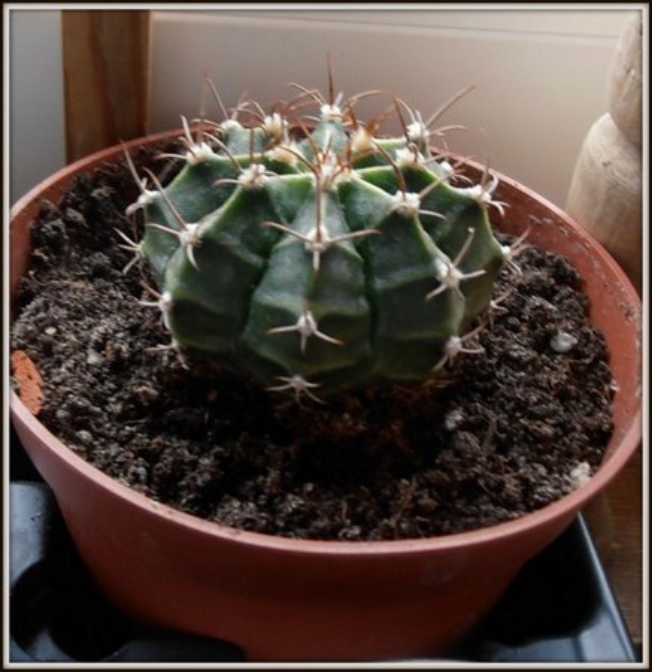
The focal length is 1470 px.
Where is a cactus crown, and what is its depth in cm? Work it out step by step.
Position in the image: (318, 247)
Edges: (127, 211), (494, 274)
Size in pixels = sqrt((494 - 127)**2 + (274 - 211)**2) = 372 px
Actual size ~ 6.7 cm
Depth = focal length * actual size / size in pixels = 1470 * 6.7 / 372 = 26.5 cm
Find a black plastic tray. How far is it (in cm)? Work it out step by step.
Position in the image: (99, 633)
Edges: (14, 589), (622, 620)
Size in pixels = sqrt((622 - 14)**2 + (620 - 589)**2) = 609 px
Actual size ~ 12.5 cm
Depth = focal length * actual size / size in pixels = 1470 * 12.5 / 609 = 30.2 cm
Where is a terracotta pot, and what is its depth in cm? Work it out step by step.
Position in the image: (326, 574)
Edges: (93, 574), (639, 430)
Size in pixels = sqrt((639 - 93)**2 + (574 - 430)**2) = 565 px
Actual size ~ 10.5 cm
Depth = focal length * actual size / size in pixels = 1470 * 10.5 / 565 = 27.3 cm
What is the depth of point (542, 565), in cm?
31.6
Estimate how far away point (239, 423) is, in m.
0.28
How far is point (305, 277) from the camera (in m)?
0.26
